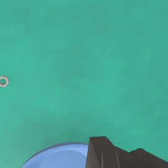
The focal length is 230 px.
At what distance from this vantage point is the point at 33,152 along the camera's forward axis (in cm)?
25.1

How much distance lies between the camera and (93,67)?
0.766 feet

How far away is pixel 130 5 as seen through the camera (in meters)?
0.22

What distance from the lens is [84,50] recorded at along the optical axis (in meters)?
0.23

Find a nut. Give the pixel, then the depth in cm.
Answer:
(3, 84), 21.5 cm
